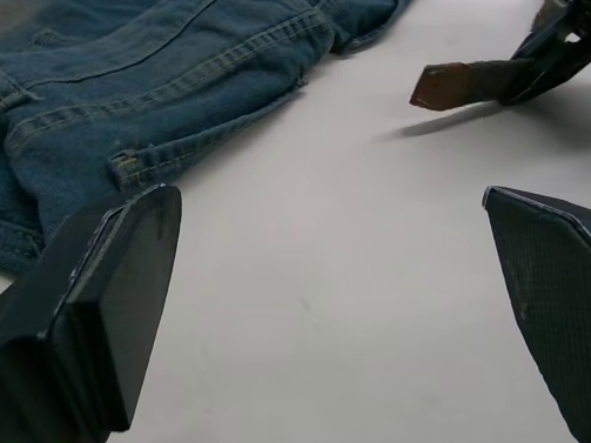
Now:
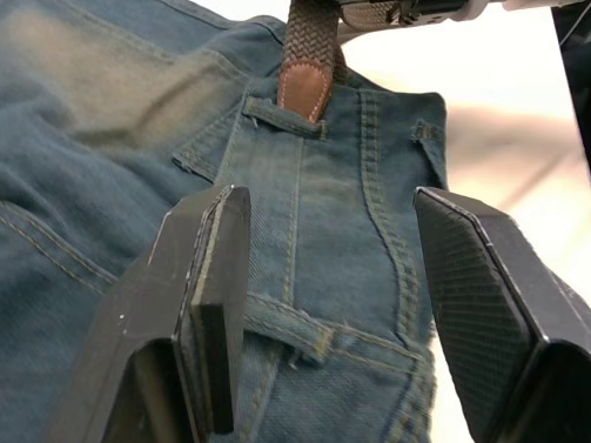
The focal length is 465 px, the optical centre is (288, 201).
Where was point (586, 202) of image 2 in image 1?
out of view
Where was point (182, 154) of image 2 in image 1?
moved
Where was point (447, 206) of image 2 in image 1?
on the gripper
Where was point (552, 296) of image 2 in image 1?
on the gripper
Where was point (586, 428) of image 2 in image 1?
on the gripper
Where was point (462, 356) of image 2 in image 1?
on the gripper
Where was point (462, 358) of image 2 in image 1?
on the gripper
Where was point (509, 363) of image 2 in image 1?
on the gripper
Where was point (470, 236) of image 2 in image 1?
on the gripper
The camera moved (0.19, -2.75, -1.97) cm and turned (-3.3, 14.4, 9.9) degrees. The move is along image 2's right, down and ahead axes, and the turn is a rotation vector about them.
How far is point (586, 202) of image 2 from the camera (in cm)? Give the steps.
Match in image 1: out of view, so can't triangulate
Depth by eye: about 32.7 cm
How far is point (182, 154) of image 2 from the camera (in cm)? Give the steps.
Match in image 1: it moved, so can't triangulate
Depth by eye: about 24.7 cm
